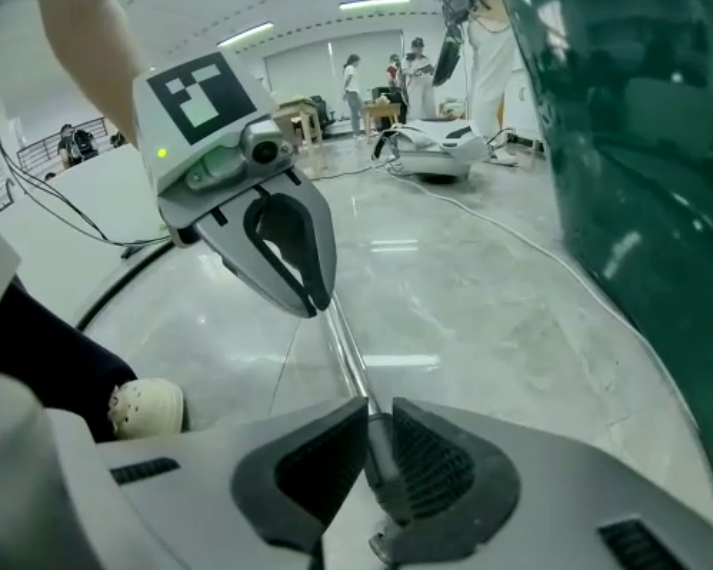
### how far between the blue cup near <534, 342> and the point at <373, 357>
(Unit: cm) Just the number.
not in view

### Say the depth of the wand. (Unit: cm) Just the number.
28.3

### Work out how far the point at <397, 320> is from the camera's viewpoint. (Unit: cm) Just the number.
31.2

